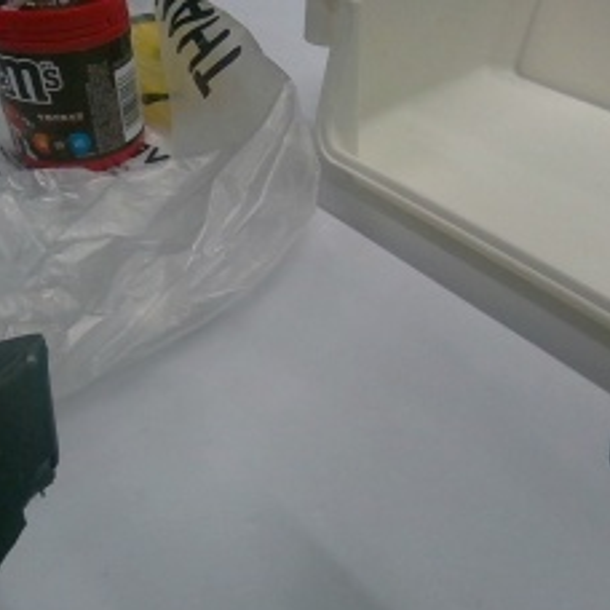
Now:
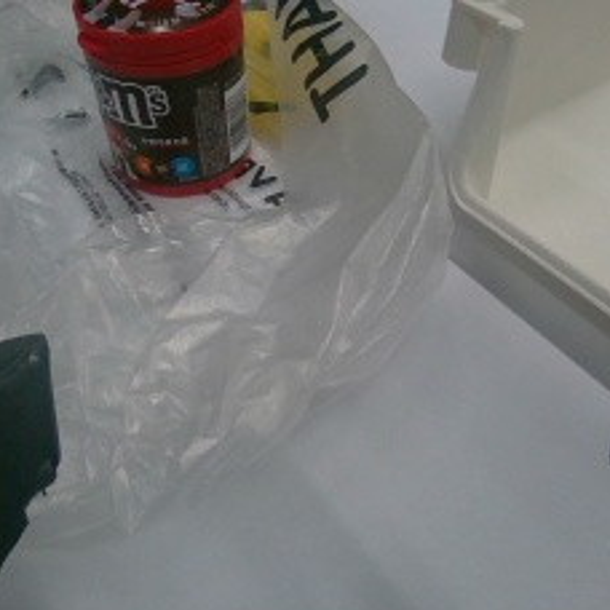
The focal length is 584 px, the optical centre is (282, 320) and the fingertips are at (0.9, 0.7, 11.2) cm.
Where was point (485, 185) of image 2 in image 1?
[351, 145]
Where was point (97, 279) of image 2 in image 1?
out of view
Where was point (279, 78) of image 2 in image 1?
[167, 72]
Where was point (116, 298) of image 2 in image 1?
[12, 232]
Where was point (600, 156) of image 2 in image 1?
[454, 131]
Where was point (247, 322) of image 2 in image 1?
[133, 240]
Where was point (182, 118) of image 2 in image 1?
[75, 94]
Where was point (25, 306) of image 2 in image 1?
out of view
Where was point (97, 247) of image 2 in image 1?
out of view
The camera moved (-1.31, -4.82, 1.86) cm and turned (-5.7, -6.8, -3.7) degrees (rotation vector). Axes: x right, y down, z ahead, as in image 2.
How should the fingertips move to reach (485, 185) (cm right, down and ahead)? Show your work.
Same point in image 1: (351, 145)
Lens distortion: small
Corrected for the turn = (351, 145) rotated by (5.7, 6.8, 3.7) degrees = (440, 82)
Parallax in y = 82 - 185 = -103 px
Pixels from centre = 82 - 320 = -238 px
Depth = (focal length * move down - pixels from centre * move ahead) / parallax = (584 * (-4.82) - (-238) * 1.86) / (-103) = (-2814.88 - (-442.68)) / (-103) = -2372.2 / (-103) = 23.0 cm
Right of the camera = (x - centre x) * depth / focal length = (485 - 282) * 23.0 / 584 = 8.0 cm
Down from the camera = (y - centre y) * depth / focal length = (185 - 320) * 23.0 / 584 = -5.3 cm
From the fingertips = (right, down, depth) - fingertips = (8.0, -5.3, 23.0) - (0.9, 0.7, 11.2) = (7.1, -6.0, 11.8) cm
Between the fingers? no
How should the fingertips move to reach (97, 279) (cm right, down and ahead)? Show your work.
Same point in image 1: out of view, so can't triangulate
Estimated depth: about 18.3 cm
Right of the camera = (x - centre x) * depth / focal length = (97 - 282) * 18.3 / 584 = -5.8 cm
Down from the camera = (y - centre y) * depth / focal length = (279 - 320) * 18.3 / 584 = -1.3 cm
From the fingertips = (right, down, depth) - fingertips = (-5.8, -1.3, 18.3) - (0.9, 0.7, 11.2) = (-6.7, -2.0, 7.1) cm
Between the fingers? no
